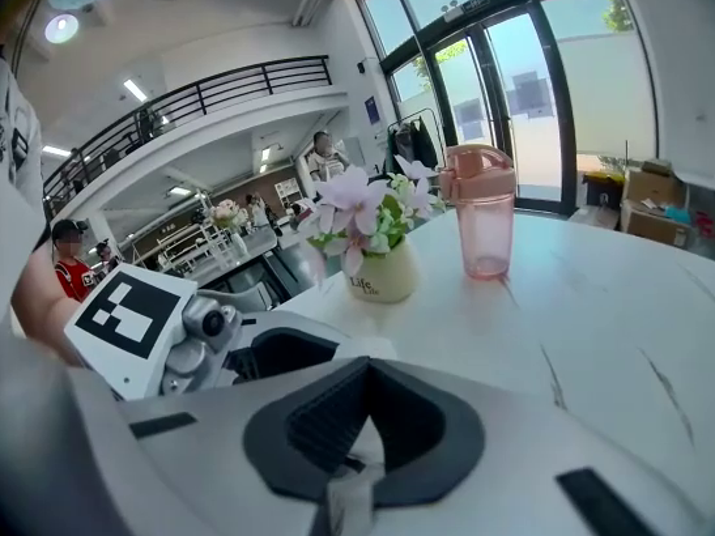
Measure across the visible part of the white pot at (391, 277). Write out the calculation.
Actual size ≈ 11.5 cm
Edge pixels: (350, 293), (416, 264)
Size in the image = √((416 - 350)² + (293 - 264)²) = 72 px
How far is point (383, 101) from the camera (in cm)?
273.0
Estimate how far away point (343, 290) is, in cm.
36.0
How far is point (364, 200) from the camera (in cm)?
21.4
